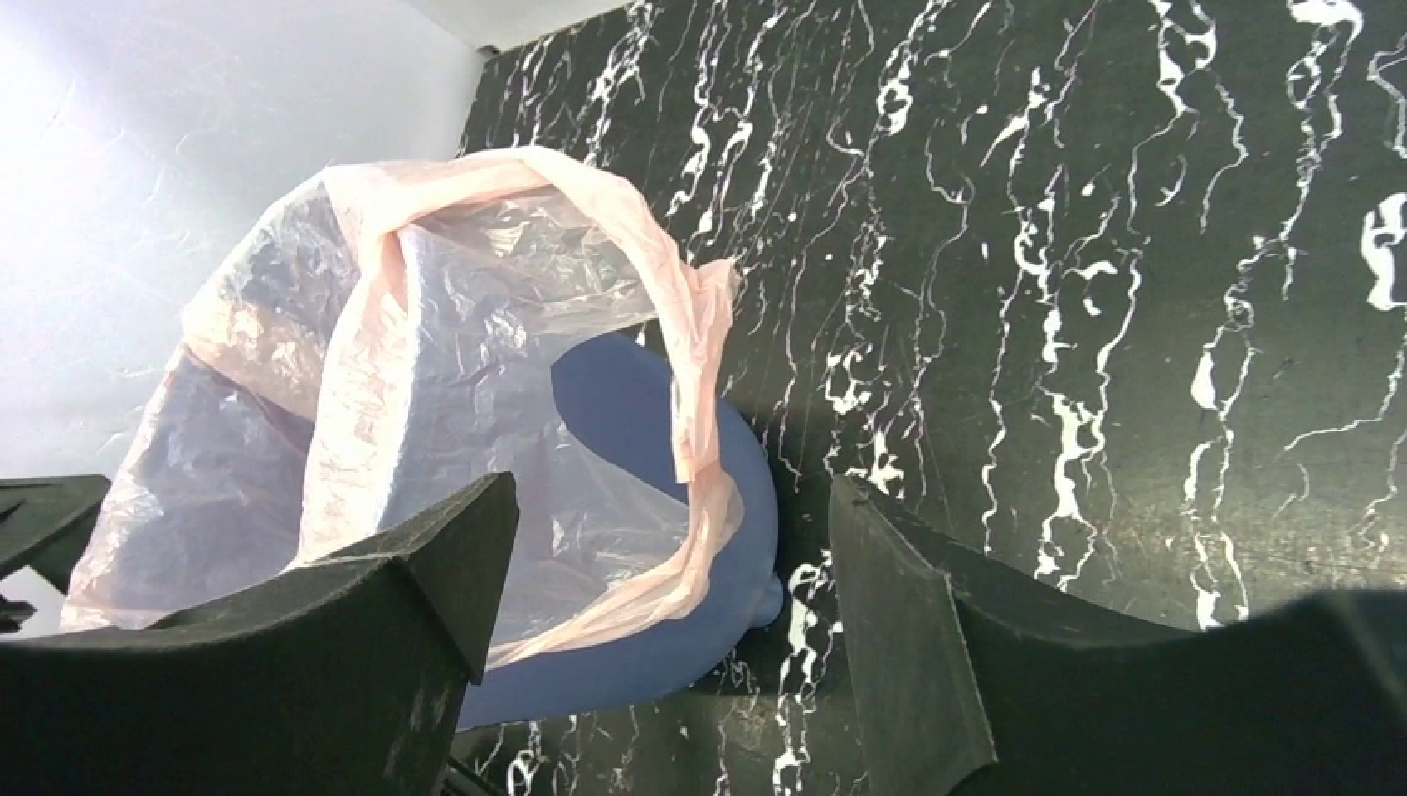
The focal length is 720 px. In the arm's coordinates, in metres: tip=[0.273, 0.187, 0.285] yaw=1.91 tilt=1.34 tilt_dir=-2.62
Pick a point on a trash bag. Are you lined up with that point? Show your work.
Trash bag: pixel (384, 322)
Spot straight below the gripper: (1033, 611)
Offset right in the picture ≈ -0.110 m
Offset up in the picture ≈ 0.074 m
Picture right, in the arm's axes = (cos(yaw), sin(yaw)) = (cos(1.91), sin(1.91)) = (-0.333, 0.943)
Picture up, in the arm's axes = (-sin(yaw), cos(yaw)) = (-0.943, -0.333)
Move = offset right * picture right + offset up * picture up = -0.110 * (-0.333, 0.943) + 0.074 * (-0.943, -0.333) = (-0.033, -0.128) m
Goal = tip + move = (0.273, 0.187) + (-0.033, -0.128) = (0.240, 0.059) m
Length of the move = sqrt((-0.033)^2 + (-0.128)^2) = 0.132 m
Lined up (within 0.02 m)? 0.132 >= 0.02, so no
